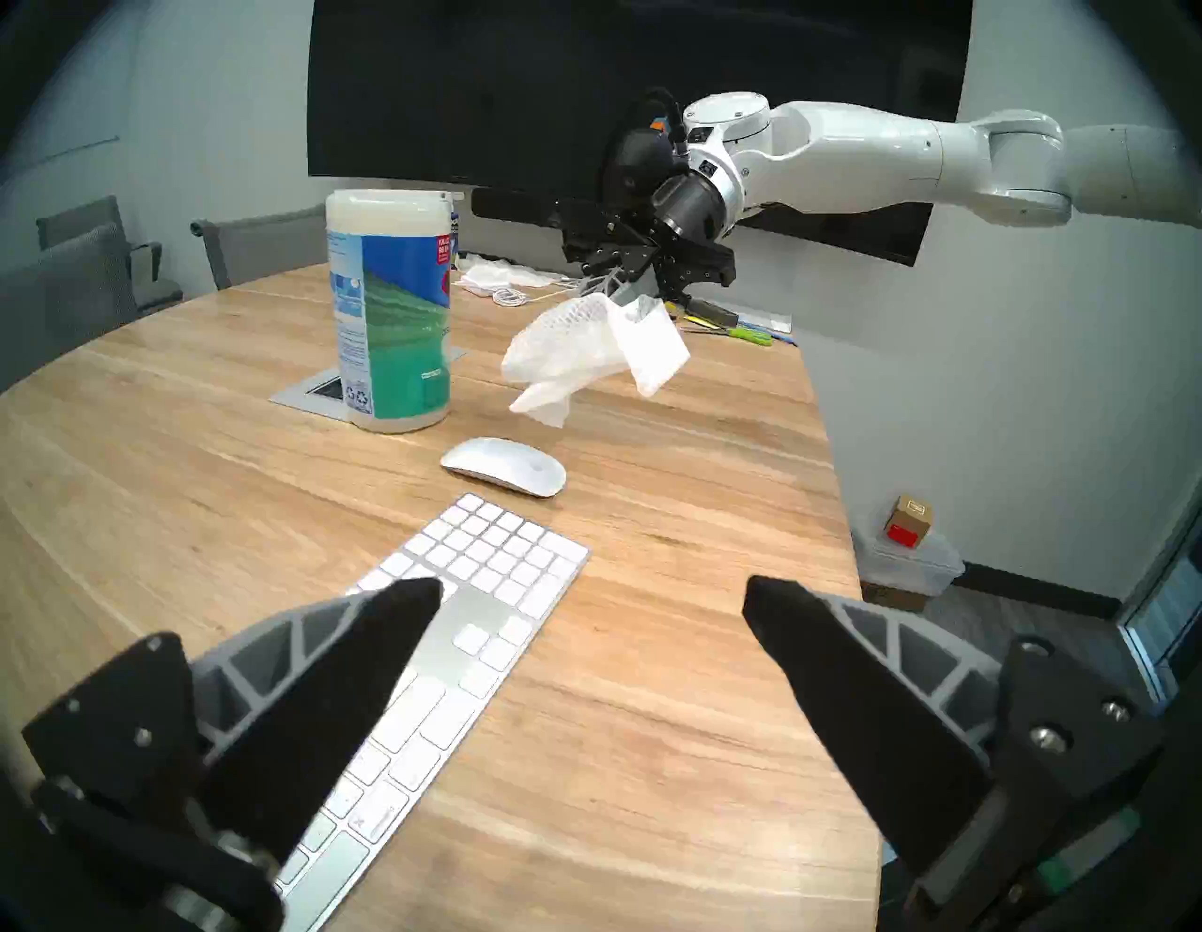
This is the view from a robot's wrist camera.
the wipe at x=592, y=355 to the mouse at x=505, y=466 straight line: 14.7 centimeters
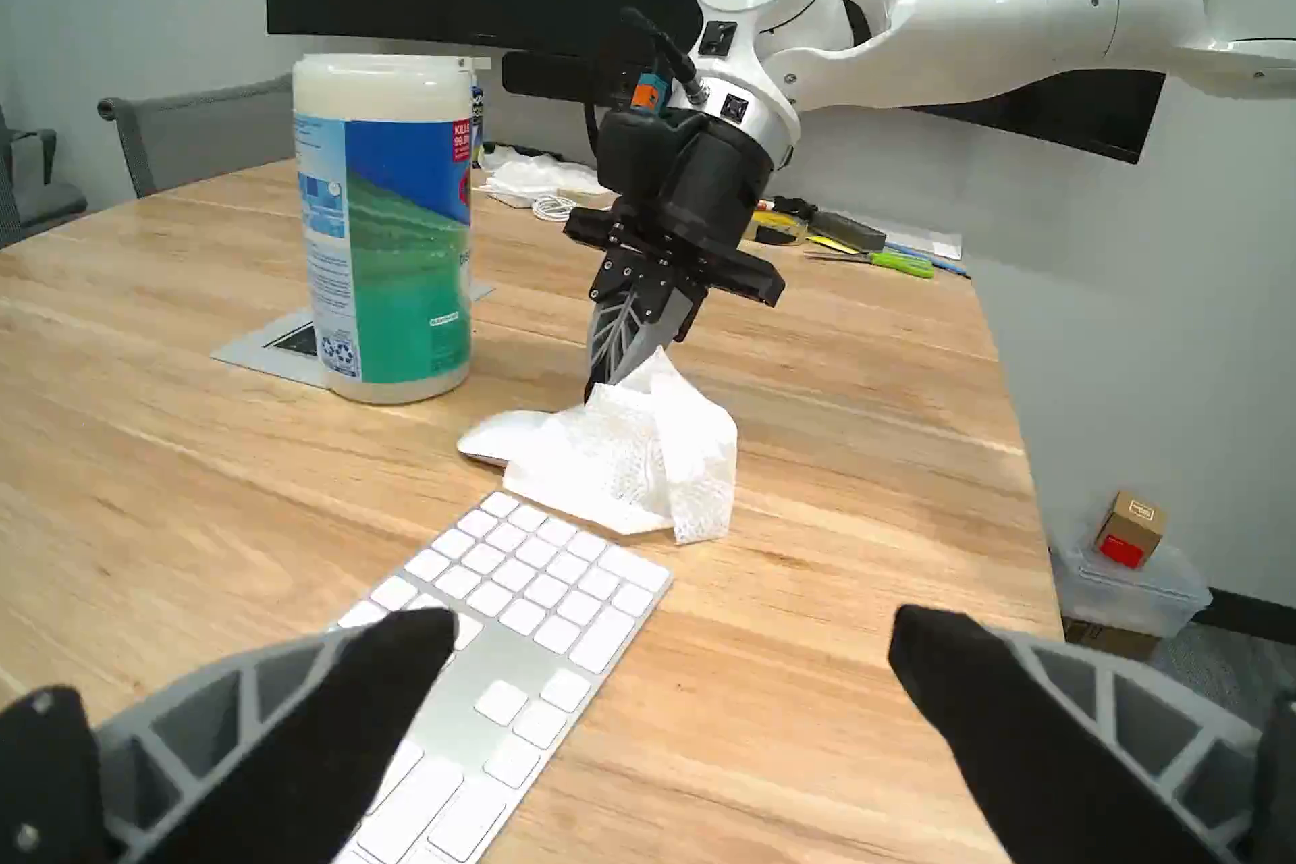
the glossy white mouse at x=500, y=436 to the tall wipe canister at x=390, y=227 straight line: 14.1 centimeters
